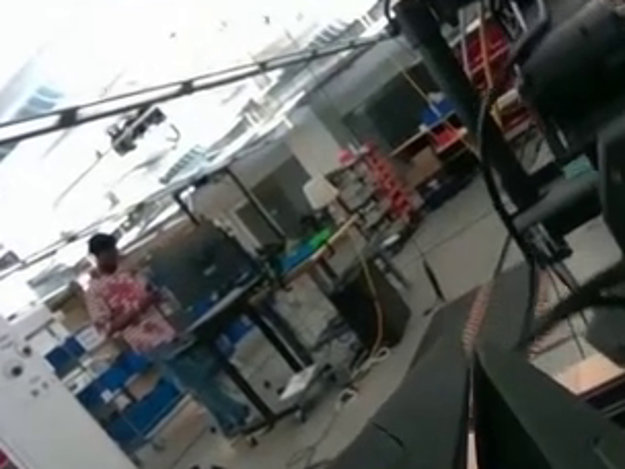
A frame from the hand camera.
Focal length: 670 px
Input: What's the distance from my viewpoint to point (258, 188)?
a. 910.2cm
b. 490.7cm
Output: b
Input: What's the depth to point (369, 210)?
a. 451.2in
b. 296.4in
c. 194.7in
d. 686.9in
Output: c
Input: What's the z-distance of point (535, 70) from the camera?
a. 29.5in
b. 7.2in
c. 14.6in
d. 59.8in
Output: c
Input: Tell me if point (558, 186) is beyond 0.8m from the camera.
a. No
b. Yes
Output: b
